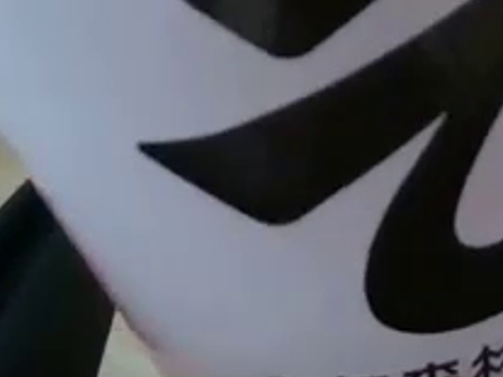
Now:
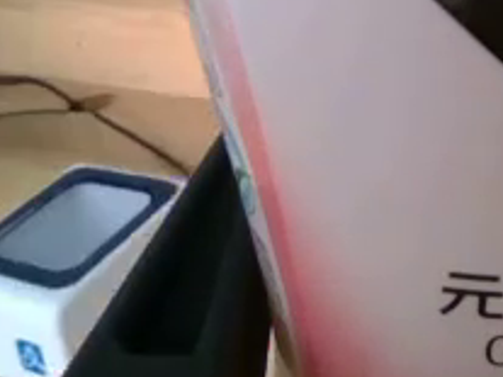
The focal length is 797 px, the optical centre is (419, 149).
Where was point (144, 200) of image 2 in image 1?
out of view
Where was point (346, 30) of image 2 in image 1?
moved
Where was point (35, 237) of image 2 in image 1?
out of view
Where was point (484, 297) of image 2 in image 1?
moved
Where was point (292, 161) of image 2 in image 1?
moved
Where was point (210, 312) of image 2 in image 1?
on the gripper
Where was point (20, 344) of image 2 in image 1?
out of view
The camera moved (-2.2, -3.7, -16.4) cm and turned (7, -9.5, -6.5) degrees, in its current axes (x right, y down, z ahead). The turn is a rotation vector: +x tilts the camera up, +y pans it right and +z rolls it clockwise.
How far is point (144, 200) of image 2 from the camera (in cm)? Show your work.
Match in image 1: out of view, so can't triangulate
Estimated depth ≈ 43.4 cm
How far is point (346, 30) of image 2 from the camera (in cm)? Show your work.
Match in image 1: it moved, so can't triangulate
Estimated depth ≈ 5.7 cm
